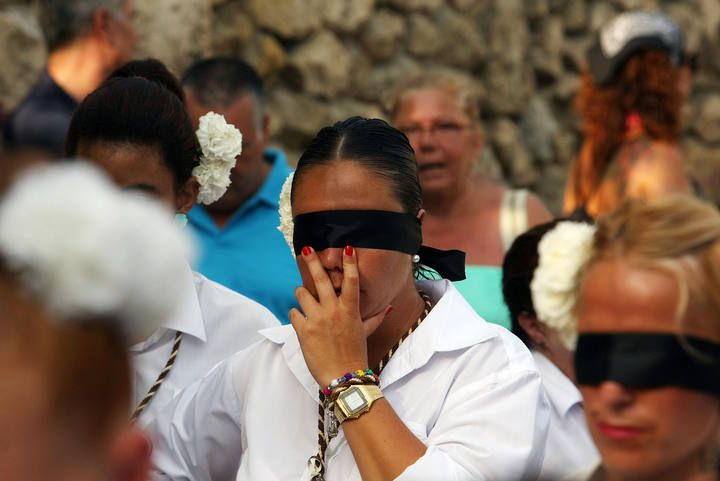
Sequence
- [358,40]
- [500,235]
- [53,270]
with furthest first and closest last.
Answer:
1. [358,40]
2. [500,235]
3. [53,270]

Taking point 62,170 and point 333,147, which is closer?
point 62,170

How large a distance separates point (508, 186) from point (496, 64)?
2.54ft

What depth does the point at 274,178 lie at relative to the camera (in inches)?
339

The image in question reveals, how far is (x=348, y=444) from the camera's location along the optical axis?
463cm

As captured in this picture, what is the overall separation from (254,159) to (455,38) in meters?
5.54

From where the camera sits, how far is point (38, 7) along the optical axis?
9.74 metres

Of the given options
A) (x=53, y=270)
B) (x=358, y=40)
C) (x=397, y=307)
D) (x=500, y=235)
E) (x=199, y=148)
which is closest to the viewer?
(x=53, y=270)

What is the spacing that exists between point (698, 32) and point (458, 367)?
1332 cm

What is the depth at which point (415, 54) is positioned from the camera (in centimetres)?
1357

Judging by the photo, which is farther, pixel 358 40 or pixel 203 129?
pixel 358 40

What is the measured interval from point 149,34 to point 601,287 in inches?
281

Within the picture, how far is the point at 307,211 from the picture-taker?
4.87 meters

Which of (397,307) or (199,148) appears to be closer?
(397,307)

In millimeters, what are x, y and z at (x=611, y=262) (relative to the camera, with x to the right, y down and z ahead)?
(369, 32, 3730)

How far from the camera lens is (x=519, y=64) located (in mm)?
14992

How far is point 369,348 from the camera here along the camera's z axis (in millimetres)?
5031

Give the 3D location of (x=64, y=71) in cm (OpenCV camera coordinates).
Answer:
(-103, -59, 884)

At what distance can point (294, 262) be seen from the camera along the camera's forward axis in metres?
7.93

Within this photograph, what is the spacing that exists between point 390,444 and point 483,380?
0.96ft

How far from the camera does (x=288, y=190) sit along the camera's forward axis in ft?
17.7

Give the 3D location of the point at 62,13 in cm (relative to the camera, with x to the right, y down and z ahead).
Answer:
(-106, -81, 905)

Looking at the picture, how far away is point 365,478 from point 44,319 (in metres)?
2.34
